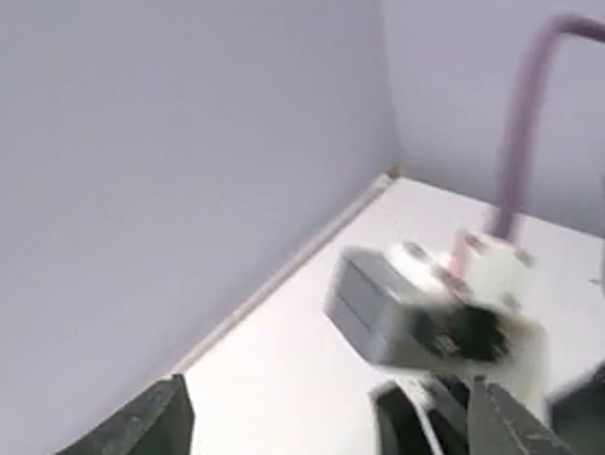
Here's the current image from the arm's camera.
<question>From where this photo was taken, how far away is the spot at x=448, y=447?
A) 0.169m
B) 0.280m</question>
<answer>B)</answer>
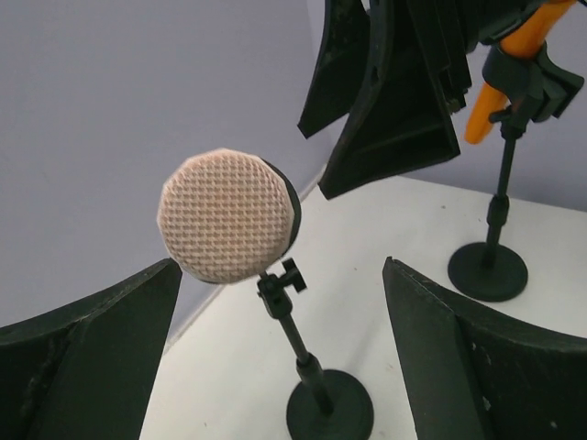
<question>From where this photo was taken, how far away is the spot at x=438, y=355?
A) 0.202m
B) 0.093m</question>
<answer>B)</answer>
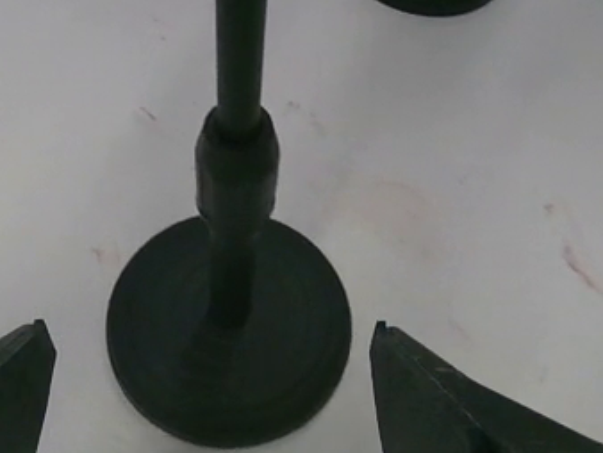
<question>From where this photo was taken, how far away is the spot at x=93, y=211?
A) 0.677m
B) 0.337m</question>
<answer>B)</answer>
